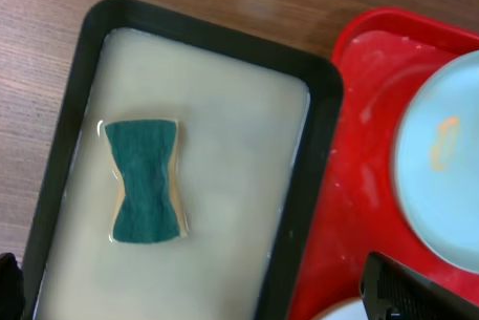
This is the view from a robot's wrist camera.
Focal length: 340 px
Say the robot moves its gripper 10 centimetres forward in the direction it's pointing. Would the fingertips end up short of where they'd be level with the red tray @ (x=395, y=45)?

yes

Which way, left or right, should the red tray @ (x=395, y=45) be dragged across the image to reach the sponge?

left

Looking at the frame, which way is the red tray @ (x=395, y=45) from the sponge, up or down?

up

